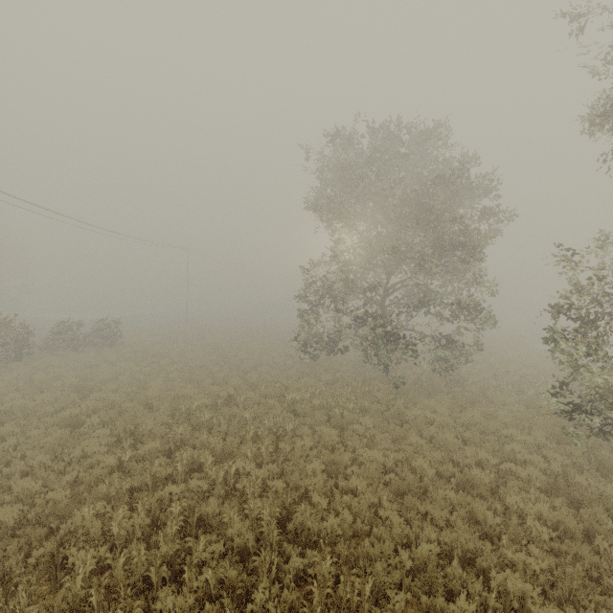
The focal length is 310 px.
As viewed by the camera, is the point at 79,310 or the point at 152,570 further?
the point at 79,310

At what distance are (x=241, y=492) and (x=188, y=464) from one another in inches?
72.7

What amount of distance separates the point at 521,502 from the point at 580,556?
1.36 meters

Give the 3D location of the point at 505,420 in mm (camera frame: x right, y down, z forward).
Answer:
(8197, 4681, 12641)

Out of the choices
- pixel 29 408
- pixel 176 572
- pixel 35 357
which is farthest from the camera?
pixel 35 357

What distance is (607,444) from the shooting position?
10.9 metres

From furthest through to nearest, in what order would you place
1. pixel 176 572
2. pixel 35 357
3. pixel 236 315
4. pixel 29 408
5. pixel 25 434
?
pixel 236 315 > pixel 35 357 > pixel 29 408 > pixel 25 434 > pixel 176 572

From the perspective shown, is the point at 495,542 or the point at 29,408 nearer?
the point at 495,542

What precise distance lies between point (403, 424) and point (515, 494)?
14.7 ft

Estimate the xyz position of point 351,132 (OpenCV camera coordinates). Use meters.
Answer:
(2.27, -8.67, 15.29)

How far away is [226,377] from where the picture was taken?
18438mm

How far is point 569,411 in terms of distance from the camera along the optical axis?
9.34 meters

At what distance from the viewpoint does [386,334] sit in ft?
45.2

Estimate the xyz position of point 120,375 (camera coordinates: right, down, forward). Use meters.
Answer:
(-11.00, 4.10, 18.09)

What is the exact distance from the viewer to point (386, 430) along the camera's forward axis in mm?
11656

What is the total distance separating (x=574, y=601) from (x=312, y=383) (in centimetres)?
1247

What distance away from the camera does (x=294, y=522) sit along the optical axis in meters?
6.71

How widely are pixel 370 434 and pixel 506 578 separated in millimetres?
6030

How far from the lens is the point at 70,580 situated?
16.1ft

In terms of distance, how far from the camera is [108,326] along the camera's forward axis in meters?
27.0

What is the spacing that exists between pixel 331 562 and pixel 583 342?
8.32 m

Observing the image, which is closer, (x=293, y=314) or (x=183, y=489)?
(x=183, y=489)
